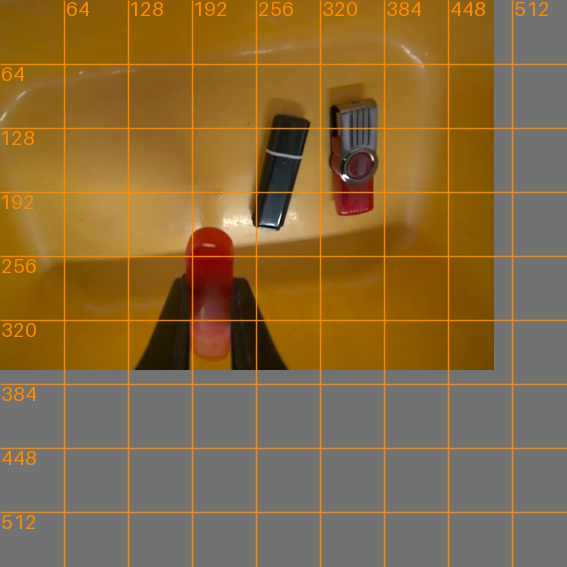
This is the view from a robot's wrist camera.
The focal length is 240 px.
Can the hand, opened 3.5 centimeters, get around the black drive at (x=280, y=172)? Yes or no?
yes
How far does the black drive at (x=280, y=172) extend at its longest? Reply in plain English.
About 5.7 centimeters, I think.
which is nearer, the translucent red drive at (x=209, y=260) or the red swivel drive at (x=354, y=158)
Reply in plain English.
The closer one is the translucent red drive.
